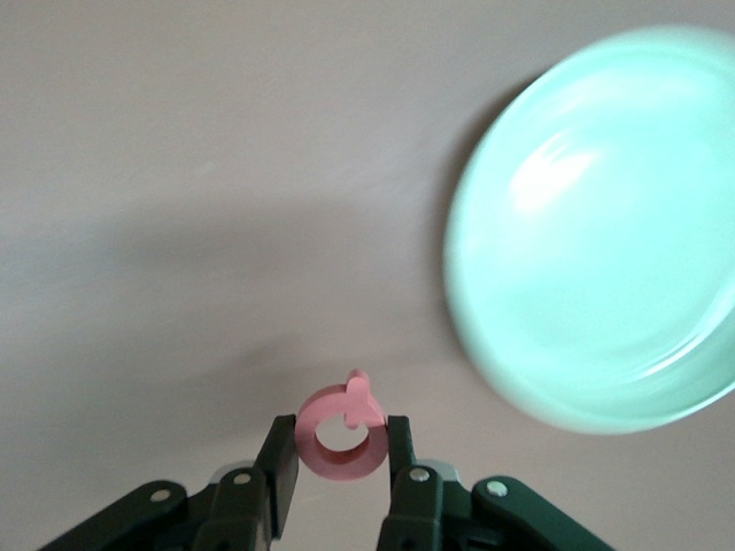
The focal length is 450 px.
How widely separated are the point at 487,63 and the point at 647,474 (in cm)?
25.9

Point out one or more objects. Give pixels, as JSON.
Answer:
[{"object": "pink ring-shaped letter", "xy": [342, 432]}]

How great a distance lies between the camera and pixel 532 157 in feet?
0.741

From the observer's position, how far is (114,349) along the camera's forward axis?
22.9cm

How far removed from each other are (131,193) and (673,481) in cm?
35.3

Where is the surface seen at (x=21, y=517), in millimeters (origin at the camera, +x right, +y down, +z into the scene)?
(-189, 130, 239)

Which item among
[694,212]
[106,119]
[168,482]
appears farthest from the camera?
[694,212]

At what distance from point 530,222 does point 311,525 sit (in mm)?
210

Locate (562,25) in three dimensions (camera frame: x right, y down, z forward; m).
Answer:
(0.098, -0.128, 0.224)

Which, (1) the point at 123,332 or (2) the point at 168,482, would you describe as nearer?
(2) the point at 168,482

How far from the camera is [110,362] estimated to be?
0.754ft

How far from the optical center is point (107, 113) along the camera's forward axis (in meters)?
0.210

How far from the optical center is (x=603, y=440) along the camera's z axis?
0.264 metres

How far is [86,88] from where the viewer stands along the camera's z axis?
0.681 feet

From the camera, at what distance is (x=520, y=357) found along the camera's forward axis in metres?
0.238

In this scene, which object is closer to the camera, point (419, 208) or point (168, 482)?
point (168, 482)

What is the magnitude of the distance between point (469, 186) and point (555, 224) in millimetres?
59

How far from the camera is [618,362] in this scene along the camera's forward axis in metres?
0.249
